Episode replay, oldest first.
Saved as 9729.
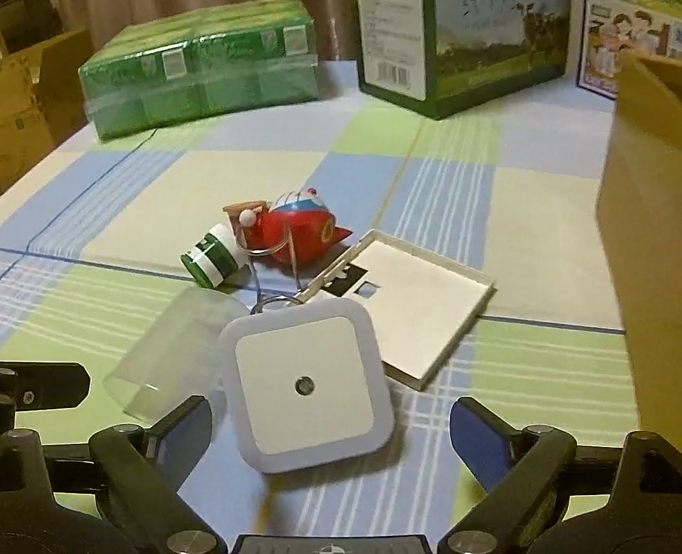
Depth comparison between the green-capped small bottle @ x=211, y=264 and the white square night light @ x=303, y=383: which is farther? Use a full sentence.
Between the green-capped small bottle @ x=211, y=264 and the white square night light @ x=303, y=383, the greater distance from the camera belongs to the green-capped small bottle.
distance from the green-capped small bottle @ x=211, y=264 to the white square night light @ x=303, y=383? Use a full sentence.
The distance of the green-capped small bottle @ x=211, y=264 from the white square night light @ x=303, y=383 is about 0.122 metres.
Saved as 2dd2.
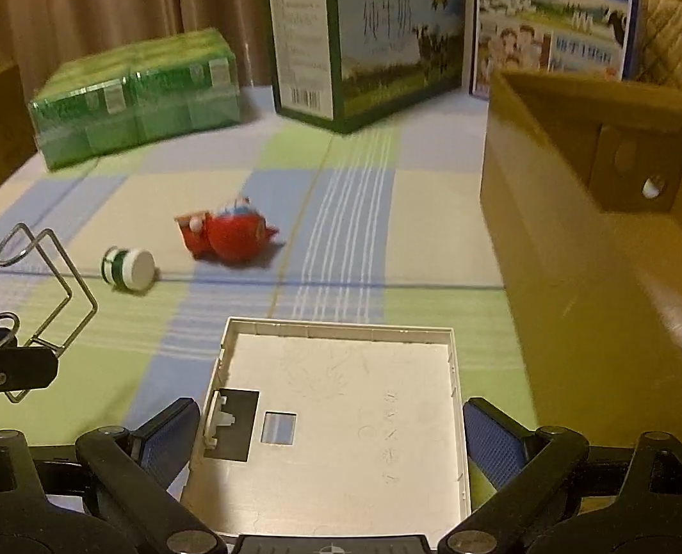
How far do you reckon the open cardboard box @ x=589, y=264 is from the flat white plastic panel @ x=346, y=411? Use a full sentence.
The Euclidean distance from the open cardboard box @ x=589, y=264 to the flat white plastic panel @ x=346, y=411 measures 0.112 metres.
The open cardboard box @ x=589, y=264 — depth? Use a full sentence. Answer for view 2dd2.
Judging by eye, the open cardboard box @ x=589, y=264 is 0.173 metres from the camera.
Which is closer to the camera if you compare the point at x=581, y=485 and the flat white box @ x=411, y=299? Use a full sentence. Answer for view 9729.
In the comparison between the point at x=581, y=485 and the flat white box @ x=411, y=299, the closer to the camera is the point at x=581, y=485.
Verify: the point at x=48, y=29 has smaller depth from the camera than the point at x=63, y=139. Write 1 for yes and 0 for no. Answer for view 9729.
0
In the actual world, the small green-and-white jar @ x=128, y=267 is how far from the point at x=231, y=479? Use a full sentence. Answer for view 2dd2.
The small green-and-white jar @ x=128, y=267 and the point at x=231, y=479 are 0.247 metres apart.
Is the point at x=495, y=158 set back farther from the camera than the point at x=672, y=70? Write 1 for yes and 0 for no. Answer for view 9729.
1
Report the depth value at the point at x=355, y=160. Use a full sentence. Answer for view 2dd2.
Seen from the camera, the point at x=355, y=160 lies at a depth of 0.489 metres.
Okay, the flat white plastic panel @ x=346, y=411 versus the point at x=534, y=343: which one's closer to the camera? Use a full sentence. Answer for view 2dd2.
Between the flat white plastic panel @ x=346, y=411 and the point at x=534, y=343, the one more in the foreground is the flat white plastic panel @ x=346, y=411.
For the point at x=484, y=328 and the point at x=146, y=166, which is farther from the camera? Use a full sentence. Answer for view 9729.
Comparing the point at x=484, y=328 with the point at x=146, y=166, the object at greater depth is the point at x=146, y=166.
